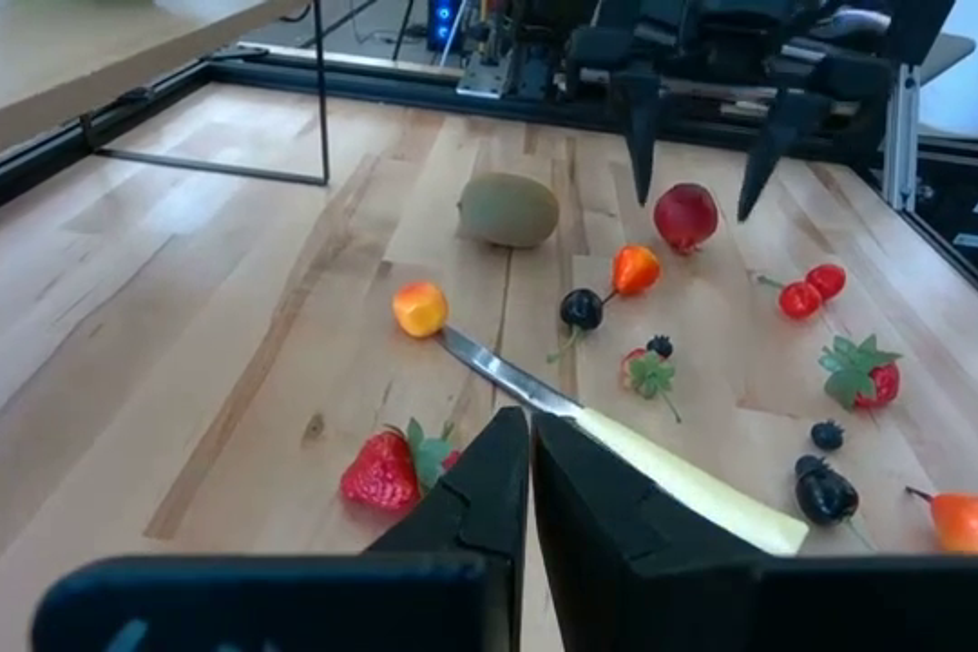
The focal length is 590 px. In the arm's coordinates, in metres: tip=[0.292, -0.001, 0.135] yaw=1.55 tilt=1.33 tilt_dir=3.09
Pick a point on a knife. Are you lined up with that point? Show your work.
Knife: at (616, 431)
Where the gripper would land if lowered vertically: below the picture
Error right in the picture ≈ 0.070 m
Error up in the picture ≈ 0.128 m
Picture right, in the arm's axes = (cos(yaw), sin(yaw)) = (cos(1.55), sin(1.55)) = (0.021, 1.000)
Picture up, in the arm's axes = (-sin(yaw), cos(yaw)) = (-1.000, 0.021)
Move = error right × picture right + error up × picture up = 0.070 × (0.021, 1.000) + 0.128 × (-1.000, 0.021) = (-0.127, 0.073) m
New position = tip + move = (0.292, -0.001) + (-0.127, 0.073) = (0.165, 0.072) m
Distance to move = √((-0.127)² + 0.073²) = 0.146 m
Lined up (within 0.02 m)? 0.146 ≥ 0.02, so no
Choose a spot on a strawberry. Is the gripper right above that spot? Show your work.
Strawberry: at (383, 473)
Where the gripper would land if lowered vertically: below the picture
Error right in the picture ≈ -0.036 m
Error up in the picture ≈ 0.085 m
Picture right, in the arm's axes = (cos(yaw), sin(yaw)) = (cos(1.55), sin(1.55)) = (0.021, 1.000)
Picture up, in the arm's axes = (-sin(yaw), cos(yaw)) = (-1.000, 0.021)
Move = error right × picture right + error up × picture up = -0.036 × (0.021, 1.000) + 0.085 × (-1.000, 0.021) = (-0.086, -0.034) m
New position = tip + move = (0.292, -0.001) + (-0.086, -0.034) = (0.206, -0.035) m
Distance to move = √((-0.086)² + (-0.034)²) = 0.092 m
Lined up (within 0.02 m)? 0.092 ≥ 0.02, so no
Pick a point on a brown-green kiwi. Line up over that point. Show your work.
Brown-green kiwi: at (508, 210)
Where the gripper would land if lowered vertically: below the picture
Error right in the picture ≈ 0.021 m
Error up in the picture ≈ 0.305 m
Picture right, in the arm's axes = (cos(yaw), sin(yaw)) = (cos(1.55), sin(1.55)) = (0.021, 1.000)
Picture up, in the arm's axes = (-sin(yaw), cos(yaw)) = (-1.000, 0.021)
Move = error right × picture right + error up × picture up = 0.021 × (0.021, 1.000) + 0.305 × (-1.000, 0.021) = (-0.305, 0.027) m
New position = tip + move = (0.292, -0.001) + (-0.305, 0.027) = (-0.013, 0.026) m
Distance to move = √((-0.305)² + 0.027²) = 0.306 m
Lined up before the move (within 0.02 m)? 0.306 ≥ 0.02, so no
